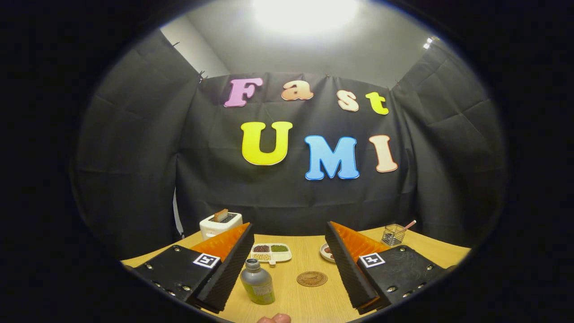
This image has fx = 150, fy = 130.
viewer distance to the white toaster (inches): 16.3
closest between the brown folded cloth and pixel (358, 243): can't see any brown folded cloth
